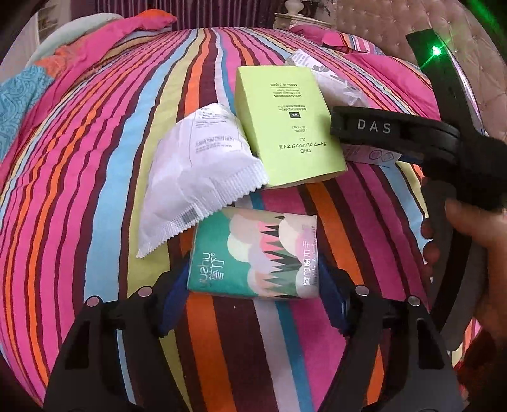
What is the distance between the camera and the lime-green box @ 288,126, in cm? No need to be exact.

Around 10 cm.

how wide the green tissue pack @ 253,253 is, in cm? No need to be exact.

Approximately 7 cm.

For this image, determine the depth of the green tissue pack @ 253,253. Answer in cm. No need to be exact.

Depth: 10 cm.

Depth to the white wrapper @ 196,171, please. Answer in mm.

Approximately 90 mm.

